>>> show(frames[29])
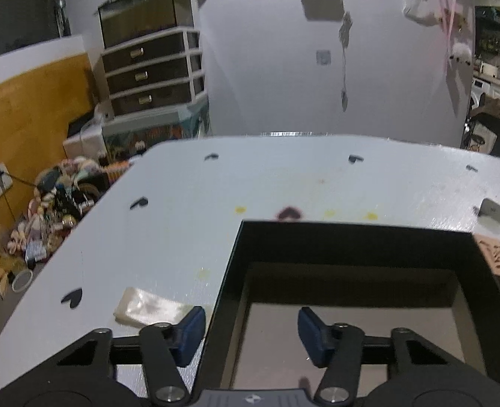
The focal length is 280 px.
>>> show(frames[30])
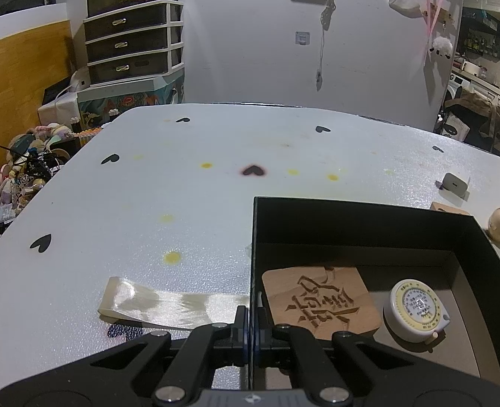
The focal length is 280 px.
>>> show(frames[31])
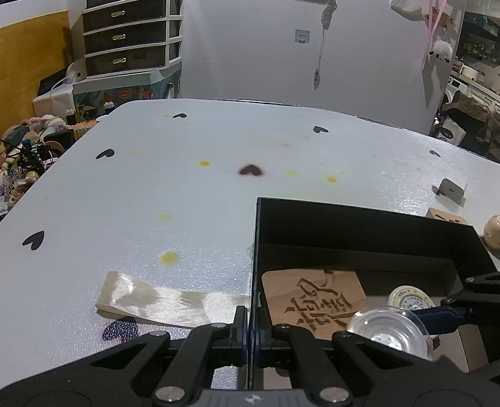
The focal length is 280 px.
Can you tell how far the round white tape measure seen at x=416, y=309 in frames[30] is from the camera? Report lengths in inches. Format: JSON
{"answer_in": 6.7}

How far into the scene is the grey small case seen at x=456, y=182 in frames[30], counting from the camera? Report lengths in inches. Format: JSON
{"answer_in": 13.3}

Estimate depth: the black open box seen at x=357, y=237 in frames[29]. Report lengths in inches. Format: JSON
{"answer_in": 7.8}

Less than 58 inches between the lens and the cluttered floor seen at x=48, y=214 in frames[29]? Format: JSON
{"answer": true}

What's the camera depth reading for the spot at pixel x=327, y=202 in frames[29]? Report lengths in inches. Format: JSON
{"answer_in": 13.7}

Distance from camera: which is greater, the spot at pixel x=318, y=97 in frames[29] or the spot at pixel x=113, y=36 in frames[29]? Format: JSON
{"answer": "spot at pixel x=318, y=97 in frames[29]"}

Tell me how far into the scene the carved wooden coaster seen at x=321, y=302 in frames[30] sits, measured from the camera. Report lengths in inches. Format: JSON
{"answer_in": 7.0}

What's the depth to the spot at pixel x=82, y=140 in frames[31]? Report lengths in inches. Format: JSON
{"answer_in": 16.3}

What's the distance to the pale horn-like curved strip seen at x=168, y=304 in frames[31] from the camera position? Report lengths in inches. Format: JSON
{"answer_in": 7.5}

